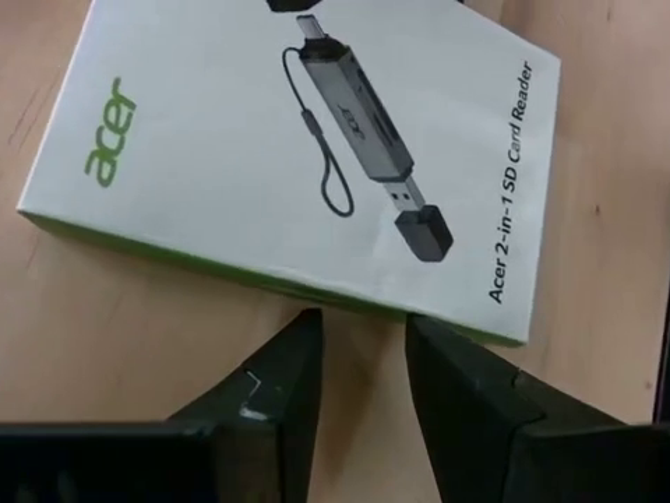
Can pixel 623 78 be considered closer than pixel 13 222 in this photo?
No

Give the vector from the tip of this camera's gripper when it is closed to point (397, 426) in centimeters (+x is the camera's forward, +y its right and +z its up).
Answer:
(0.4, 0.7, -2.4)

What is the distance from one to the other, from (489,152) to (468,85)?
0.69 inches

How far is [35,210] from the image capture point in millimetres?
76

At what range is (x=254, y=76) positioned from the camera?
3.76 inches

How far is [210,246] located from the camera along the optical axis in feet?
0.286

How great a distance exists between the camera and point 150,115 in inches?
3.39

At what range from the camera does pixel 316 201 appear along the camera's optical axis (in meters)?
0.097

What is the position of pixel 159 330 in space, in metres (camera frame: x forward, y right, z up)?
(0.098, -0.038, -0.017)

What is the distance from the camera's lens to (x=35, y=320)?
3.54 inches

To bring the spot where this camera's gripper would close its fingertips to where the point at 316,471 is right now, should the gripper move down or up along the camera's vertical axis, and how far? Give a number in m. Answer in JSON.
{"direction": "down", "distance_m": 0.032}

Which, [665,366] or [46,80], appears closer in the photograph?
[46,80]

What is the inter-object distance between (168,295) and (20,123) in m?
0.047

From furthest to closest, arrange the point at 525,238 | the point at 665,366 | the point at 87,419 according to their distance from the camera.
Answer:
the point at 665,366, the point at 525,238, the point at 87,419

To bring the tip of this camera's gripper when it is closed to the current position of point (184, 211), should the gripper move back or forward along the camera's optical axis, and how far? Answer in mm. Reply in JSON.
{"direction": "back", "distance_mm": 23}

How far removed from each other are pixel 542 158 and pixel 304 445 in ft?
0.318

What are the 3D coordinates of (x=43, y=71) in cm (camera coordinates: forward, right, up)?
(9.7, -6.3, 3.9)

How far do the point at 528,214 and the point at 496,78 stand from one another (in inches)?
1.43

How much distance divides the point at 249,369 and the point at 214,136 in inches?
1.85

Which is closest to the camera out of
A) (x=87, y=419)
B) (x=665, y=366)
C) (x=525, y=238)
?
(x=87, y=419)

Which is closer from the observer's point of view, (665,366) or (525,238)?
(525,238)

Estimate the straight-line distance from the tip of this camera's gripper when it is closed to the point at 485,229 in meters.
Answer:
0.037

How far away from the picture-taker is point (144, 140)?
0.085 m

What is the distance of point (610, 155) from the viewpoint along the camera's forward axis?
6.16 inches

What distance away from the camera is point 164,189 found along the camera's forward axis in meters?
0.086

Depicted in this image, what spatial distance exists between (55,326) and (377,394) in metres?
0.074

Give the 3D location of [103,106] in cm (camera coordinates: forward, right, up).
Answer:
(8.3, -4.3, 2.7)
